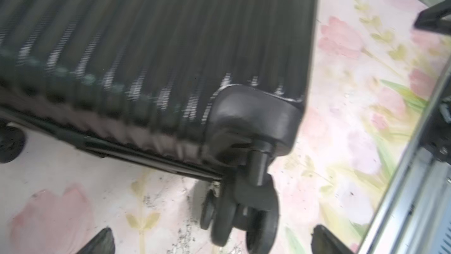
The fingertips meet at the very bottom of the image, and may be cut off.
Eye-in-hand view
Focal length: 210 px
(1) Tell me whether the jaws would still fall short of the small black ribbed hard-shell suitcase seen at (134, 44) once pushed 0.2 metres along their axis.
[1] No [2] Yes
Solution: [1]
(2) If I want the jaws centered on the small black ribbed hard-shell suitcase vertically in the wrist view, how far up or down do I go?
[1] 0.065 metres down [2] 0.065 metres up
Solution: [2]
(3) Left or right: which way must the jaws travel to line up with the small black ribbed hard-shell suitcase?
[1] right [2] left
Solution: [2]
